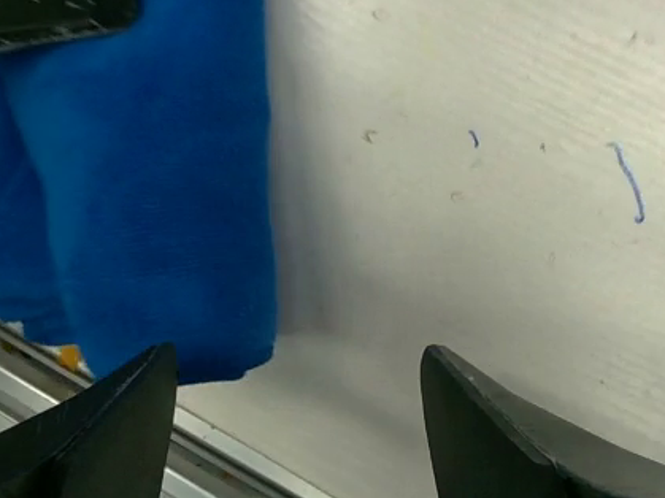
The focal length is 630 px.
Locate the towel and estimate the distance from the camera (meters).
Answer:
(148, 132), 0.168 meters

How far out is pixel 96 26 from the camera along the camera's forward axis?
0.167 metres

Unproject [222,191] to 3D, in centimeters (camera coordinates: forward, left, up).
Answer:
(17.2, 3.0, 1.6)

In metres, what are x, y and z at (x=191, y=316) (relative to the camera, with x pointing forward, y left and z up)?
(0.168, 0.039, -0.018)

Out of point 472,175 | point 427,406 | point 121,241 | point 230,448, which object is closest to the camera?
point 427,406

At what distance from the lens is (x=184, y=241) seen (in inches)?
6.60

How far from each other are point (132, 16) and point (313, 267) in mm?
91

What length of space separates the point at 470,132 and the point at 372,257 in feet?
0.157

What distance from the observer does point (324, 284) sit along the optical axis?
8.04 inches

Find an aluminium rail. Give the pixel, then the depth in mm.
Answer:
(257, 490), 220 mm

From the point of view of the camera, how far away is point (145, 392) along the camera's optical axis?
0.116 metres

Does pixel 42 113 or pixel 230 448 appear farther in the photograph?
pixel 230 448

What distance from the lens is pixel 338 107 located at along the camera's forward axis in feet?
0.646

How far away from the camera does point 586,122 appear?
181 millimetres

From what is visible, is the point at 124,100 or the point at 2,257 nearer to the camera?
the point at 124,100

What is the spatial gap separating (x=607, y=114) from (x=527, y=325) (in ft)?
0.211

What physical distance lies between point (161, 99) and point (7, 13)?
44mm

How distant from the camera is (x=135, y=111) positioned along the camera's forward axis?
0.168 metres

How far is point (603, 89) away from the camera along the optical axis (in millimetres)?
179
